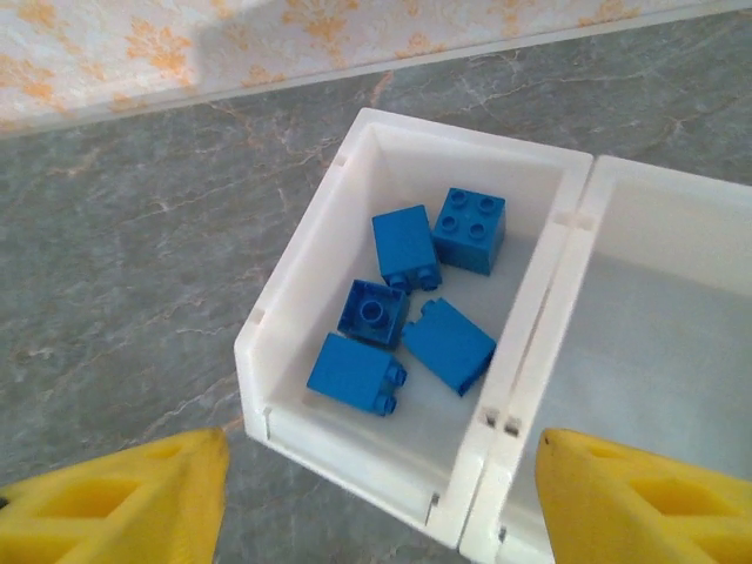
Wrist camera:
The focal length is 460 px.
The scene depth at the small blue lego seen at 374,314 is 26.4 centimetres.
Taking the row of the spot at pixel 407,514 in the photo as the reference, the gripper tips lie above it.
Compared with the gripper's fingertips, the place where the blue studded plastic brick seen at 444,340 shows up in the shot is higher.
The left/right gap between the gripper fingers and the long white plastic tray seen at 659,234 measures 13.2 centimetres right.
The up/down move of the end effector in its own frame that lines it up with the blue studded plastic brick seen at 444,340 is 5.8 centimetres down.
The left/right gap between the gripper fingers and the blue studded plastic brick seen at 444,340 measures 3.2 centimetres right.
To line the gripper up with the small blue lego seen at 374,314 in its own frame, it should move 0.4 centimetres left and 6.2 centimetres down.
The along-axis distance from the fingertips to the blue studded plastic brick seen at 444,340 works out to 12.7 centimetres.
